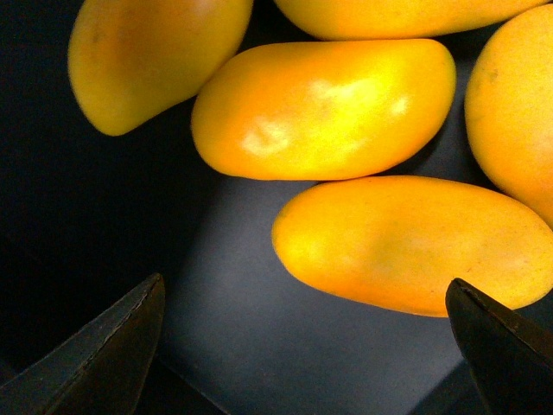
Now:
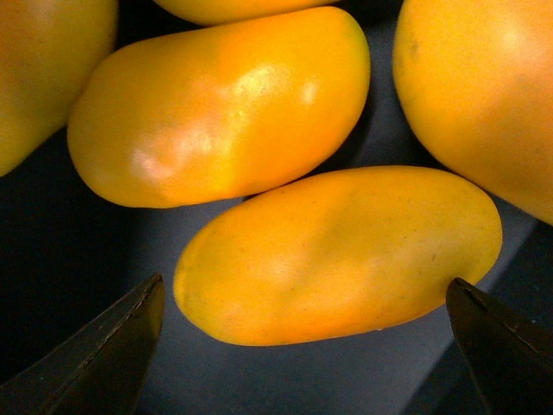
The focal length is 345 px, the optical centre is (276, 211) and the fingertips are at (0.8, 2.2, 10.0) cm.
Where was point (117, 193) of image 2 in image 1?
[223, 161]
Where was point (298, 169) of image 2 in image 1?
[377, 166]
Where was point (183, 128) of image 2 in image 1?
[294, 117]
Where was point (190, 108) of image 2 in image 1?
[304, 103]
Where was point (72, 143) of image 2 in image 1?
[196, 115]
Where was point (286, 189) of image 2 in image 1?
[371, 180]
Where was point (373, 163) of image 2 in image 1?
[438, 175]
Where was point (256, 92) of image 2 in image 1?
[361, 99]
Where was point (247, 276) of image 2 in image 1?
[325, 236]
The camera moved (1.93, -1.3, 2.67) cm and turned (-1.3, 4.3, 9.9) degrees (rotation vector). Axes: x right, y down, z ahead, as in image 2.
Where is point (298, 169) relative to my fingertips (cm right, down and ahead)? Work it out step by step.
Match in image 1: (377, 166)
Lens distortion: small
Corrected for the turn = (377, 166) rotated by (1.3, -4.3, -9.9) degrees = (340, 145)
Parallax in x = 340 - 298 = 42 px
Pixels from centre = 340 - 276 = 64 px
Depth = (focal length * move right - pixels from centre * move ahead) / parallax = (345 * 1.93 - 64 * 2.67) / 42 = (665.85 - 170.88) / 42 = 494.97 / 42 = 11.8 cm
Right of the camera = (x - centre x) * depth / focal length = (298 - 276) * 11.8 / 345 = 0.8 cm
Down from the camera = (y - centre y) * depth / focal length = (169 - 211) * 11.8 / 345 = -1.4 cm
From the fingertips = (right, down, depth) - fingertips = (0.8, -1.4, 11.8) - (0.8, 2.2, 10.0) = (0.0, -3.6, 1.8) cm
If I closed now, would that point be between the fingertips? no
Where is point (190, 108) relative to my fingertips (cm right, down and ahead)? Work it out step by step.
Match in image 1: (304, 103)
Lens distortion: small
Corrected for the turn = (304, 103) rotated by (1.3, -4.3, -9.9) degrees = (259, 94)
Parallax in x = 259 - 190 = 69 px
Pixels from centre = 259 - 276 = -17 px
Depth = (focal length * move right - pixels from centre * move ahead) / parallax = (345 * 1.93 - (-17) * 2.67) / 69 = (665.85 - (-45.39)) / 69 = 711.24 / 69 = 10.3 cm
Right of the camera = (x - centre x) * depth / focal length = (190 - 276) * 10.3 / 345 = -2.6 cm
Down from the camera = (y - centre y) * depth / focal length = (108 - 211) * 10.3 / 345 = -3.1 cm
From the fingertips = (right, down, depth) - fingertips = (-2.6, -3.1, 10.3) - (0.8, 2.2, 10.0) = (-3.4, -5.3, 0.3) cm
If I closed now, would that point be between the fingertips? no
